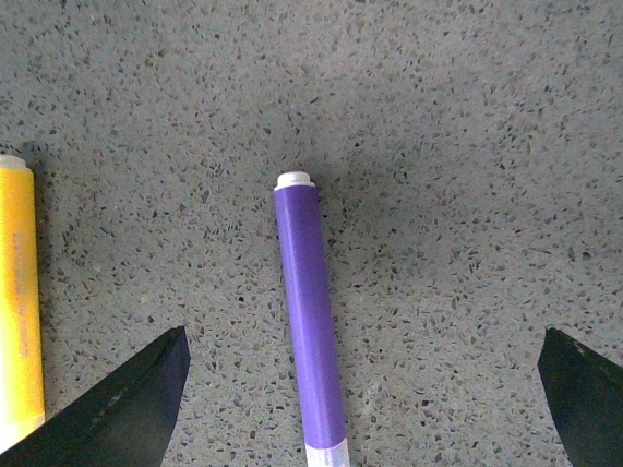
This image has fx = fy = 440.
[request] If you want to line up with the purple pen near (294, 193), is it a left or a right move? Use a full sentence.
[reply] With respect to the fingers, the purple pen is located on the left.
[request] If you want to line up with the yellow marker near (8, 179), is it a left or a right move? Use a full sentence.
[reply] With respect to the fingers, the yellow marker is located on the left.
[request] What is the forward (approach-axis) distance from the jaw tips to the purple pen? Use a full sentence.
[reply] The forward distance from the fingertips along the gripper's pointing direction to the purple pen is 0.064 m.
[request] Depth of the yellow marker from the viewer? Use a full sentence.
[reply] The yellow marker has a depth from the camera of 0.157 m.
[request] How much up-down offset separates the purple pen from the TCP's approach line in the tool frame? Use a full sentence.
[reply] Measured in the wrist cam image, the purple pen's vertical distance from the end effector's aim line is 0.012 m up.
